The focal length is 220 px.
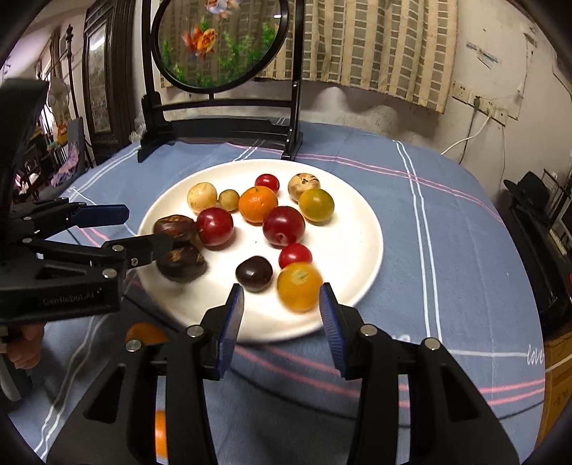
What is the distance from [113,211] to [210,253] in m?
0.11

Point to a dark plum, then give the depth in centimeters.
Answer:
(254, 272), 17.5 centimeters

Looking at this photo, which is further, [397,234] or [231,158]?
[231,158]

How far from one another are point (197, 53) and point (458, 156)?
3.481ft

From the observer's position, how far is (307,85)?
0.83m

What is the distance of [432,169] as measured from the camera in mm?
352

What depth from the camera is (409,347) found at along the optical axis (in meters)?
0.07

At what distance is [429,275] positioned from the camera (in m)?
0.19

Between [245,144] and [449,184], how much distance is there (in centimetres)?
41.7

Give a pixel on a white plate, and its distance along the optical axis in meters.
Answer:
[357, 229], 0.228 meters

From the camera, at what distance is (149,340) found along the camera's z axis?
0.13 metres

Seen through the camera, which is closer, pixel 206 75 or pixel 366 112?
pixel 206 75

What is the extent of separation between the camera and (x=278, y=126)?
1.225ft

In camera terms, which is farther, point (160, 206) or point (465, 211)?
point (465, 211)

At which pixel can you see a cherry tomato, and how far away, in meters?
(295, 254), 0.188 meters

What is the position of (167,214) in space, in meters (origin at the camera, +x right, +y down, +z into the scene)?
(-0.139, -0.023, 0.238)

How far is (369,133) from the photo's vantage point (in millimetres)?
469

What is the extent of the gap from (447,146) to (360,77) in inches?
20.03

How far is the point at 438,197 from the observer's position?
28.7 centimetres

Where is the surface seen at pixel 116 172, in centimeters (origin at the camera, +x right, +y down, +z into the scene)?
(-36.1, -13.2, 36.1)

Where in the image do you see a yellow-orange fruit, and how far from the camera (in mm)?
[300,285], 153 mm
